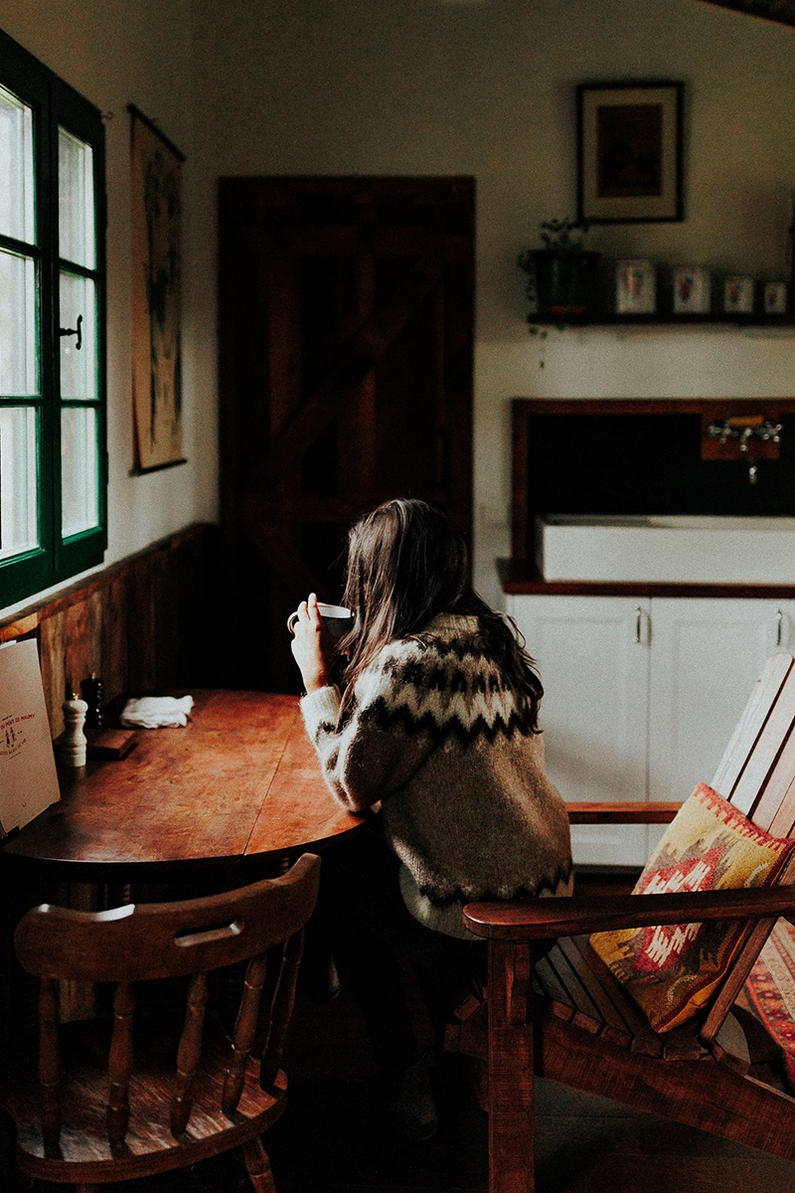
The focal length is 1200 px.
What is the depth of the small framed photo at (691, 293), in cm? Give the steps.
Opposite edges: (691, 267), (691, 313)
True size ≈ 17.2 cm
Size in the image = 313 - 267 = 46 px
Distance = focal length · true size / size in the image = 1200 · 17.2 / 46 = 448.7 cm
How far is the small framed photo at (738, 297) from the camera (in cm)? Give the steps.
Opposite edges: (738, 276), (738, 313)
True size ≈ 13.5 cm
Size in the image = 313 - 276 = 37 px
Distance = focal length · true size / size in the image = 1200 · 13.5 / 37 = 437.8 cm
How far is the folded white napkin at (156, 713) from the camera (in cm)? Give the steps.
Opposite edges: (121, 713), (190, 711)
True size ≈ 17.3 cm
Size in the image = √((190 - 121)² + (713 - 711)²) = 69 px
Distance = focal length · true size / size in the image = 1200 · 17.3 / 69 = 300.9 cm
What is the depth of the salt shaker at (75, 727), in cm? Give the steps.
Opposite edges: (73, 697), (73, 767)
True size ≈ 15.0 cm
Size in the image = 767 - 697 = 70 px
Distance = focal length · true size / size in the image = 1200 · 15.0 / 70 = 257.1 cm
